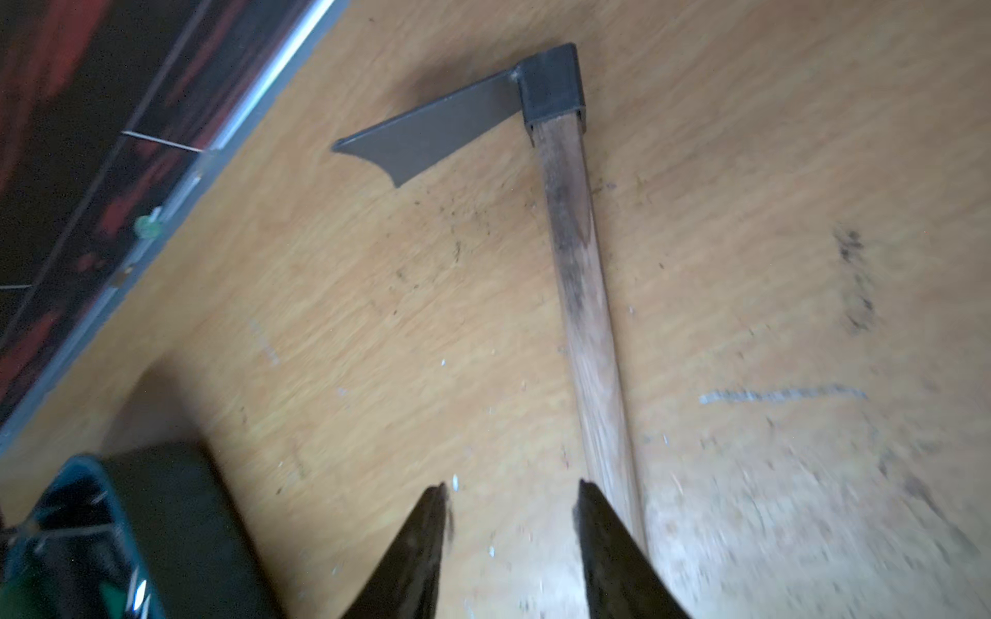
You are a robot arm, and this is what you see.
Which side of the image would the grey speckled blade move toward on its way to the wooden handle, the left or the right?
right
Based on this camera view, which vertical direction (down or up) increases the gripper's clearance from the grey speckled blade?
down
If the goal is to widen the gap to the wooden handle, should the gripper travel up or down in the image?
down
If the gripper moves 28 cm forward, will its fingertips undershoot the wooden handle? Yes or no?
no
